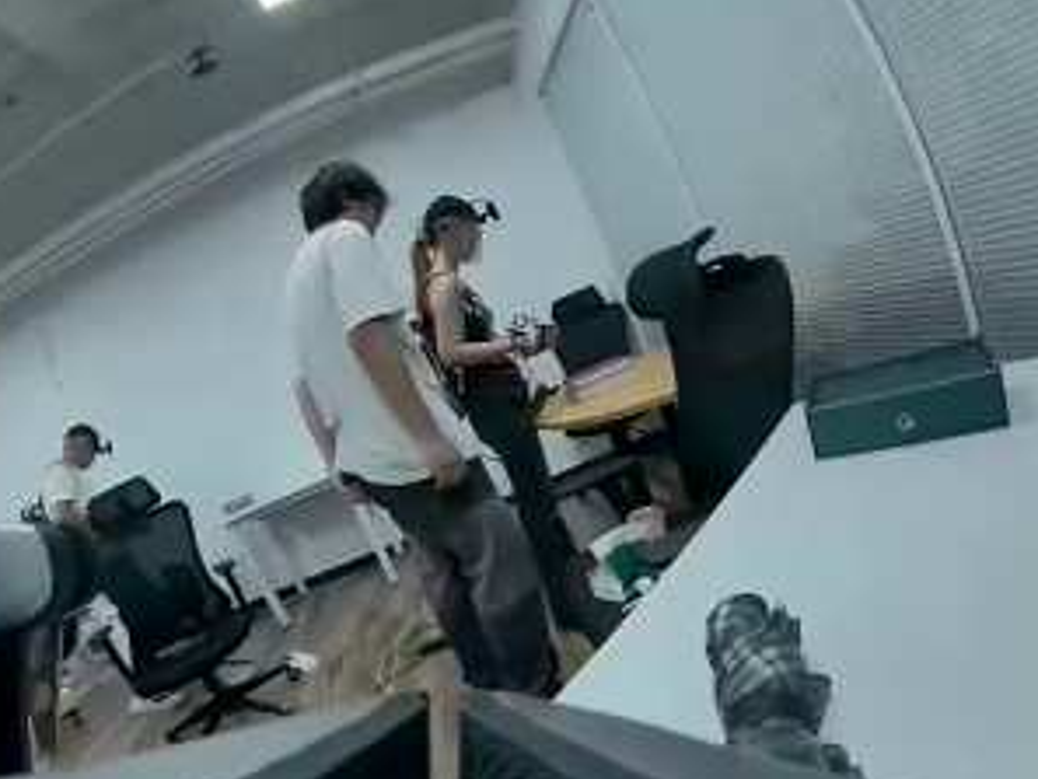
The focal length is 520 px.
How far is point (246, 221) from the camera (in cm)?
297.8
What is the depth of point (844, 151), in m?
1.082
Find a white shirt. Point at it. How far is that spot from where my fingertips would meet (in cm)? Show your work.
Where the fingertips would meet: pixel (420, 663), depth ≈ 10.7 cm
White shirt: pixel (340, 288), depth ≈ 115.4 cm
Forward = object depth - fingertip depth = 115.4 - 10.7 = 104.7 cm
Right of the fingertips ≈ -24.6 cm
Down from the fingertips ≈ -34.3 cm
Straight-line distance = √(forward² + right² + down²) = √(104.7² + (-24.6)² + (-34.3)²) = 112.9 cm
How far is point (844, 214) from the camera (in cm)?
118.1
